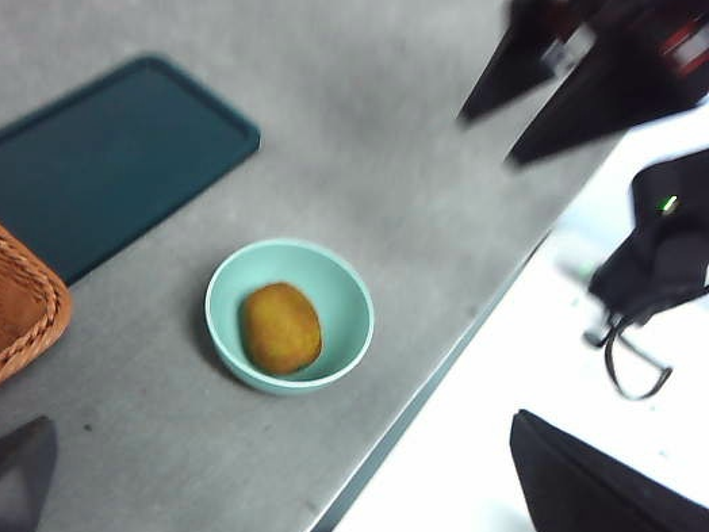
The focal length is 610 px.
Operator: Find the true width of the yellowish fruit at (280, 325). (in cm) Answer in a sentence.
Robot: To grasp the yellowish fruit at (280, 325), the gripper must open about 5.8 centimeters.
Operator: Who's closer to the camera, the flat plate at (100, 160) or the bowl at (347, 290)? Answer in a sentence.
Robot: Between the flat plate at (100, 160) and the bowl at (347, 290), the one closer to the camera is the bowl.
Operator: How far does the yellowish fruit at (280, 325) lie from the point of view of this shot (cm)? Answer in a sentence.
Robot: From the viewpoint of this photo, the yellowish fruit at (280, 325) is 44.2 centimeters away.
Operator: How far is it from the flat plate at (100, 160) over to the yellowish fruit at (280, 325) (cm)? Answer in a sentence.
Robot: The 3D distance between the flat plate at (100, 160) and the yellowish fruit at (280, 325) comes to 23.6 centimeters.
